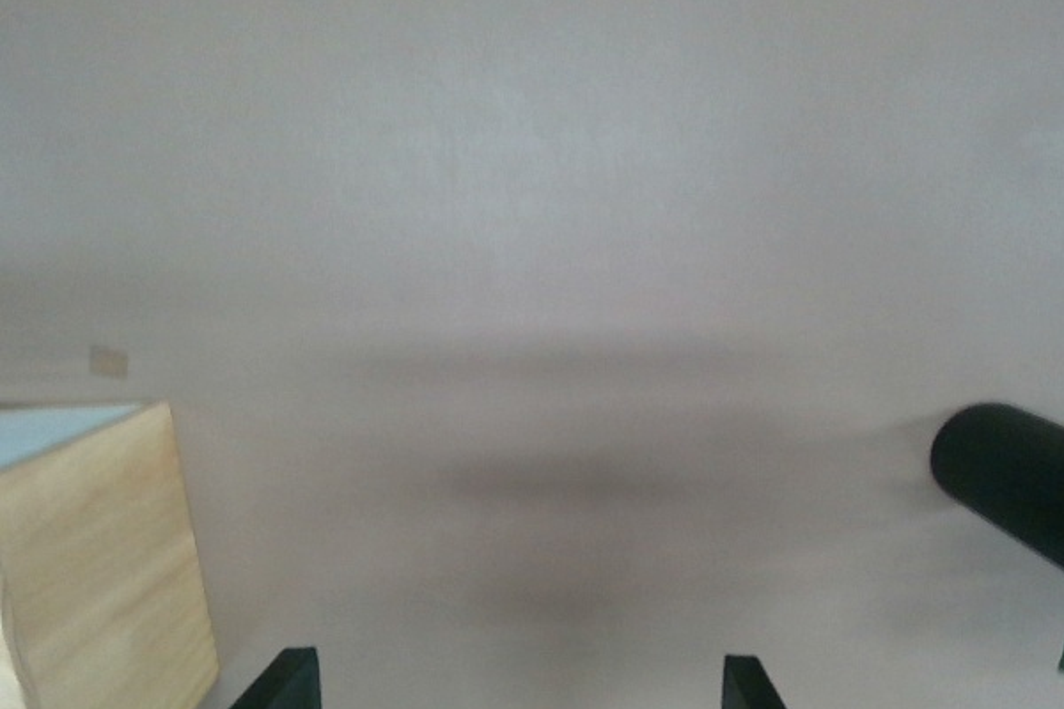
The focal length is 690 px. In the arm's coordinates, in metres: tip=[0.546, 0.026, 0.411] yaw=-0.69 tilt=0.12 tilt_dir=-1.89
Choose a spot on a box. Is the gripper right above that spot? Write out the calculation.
Box: at (96, 591)
Going straight down, the gripper lands at: (530, 376)
Gap right in the image ≈ -0.293 m
Gap up in the image ≈ -0.118 m
Image right, in the arm's axes = (cos(yaw), sin(yaw)) = (cos(-0.69), sin(-0.69)) = (0.771, -0.637)
Image up, in the arm's axes = (-sin(yaw), cos(yaw)) = (0.637, 0.771)
Move = gap right × image right + gap up × image up = -0.293 × (0.771, -0.637) + (-0.118) × (0.637, 0.771) = (-0.301, 0.096) m
Target = tip + move = (0.546, 0.026) + (-0.301, 0.096) = (0.245, 0.122) m
Distance to move = √((-0.301)² + 0.096²) = 0.316 m
Lined up (within 0.02 m)? 0.316 ≥ 0.02, so no
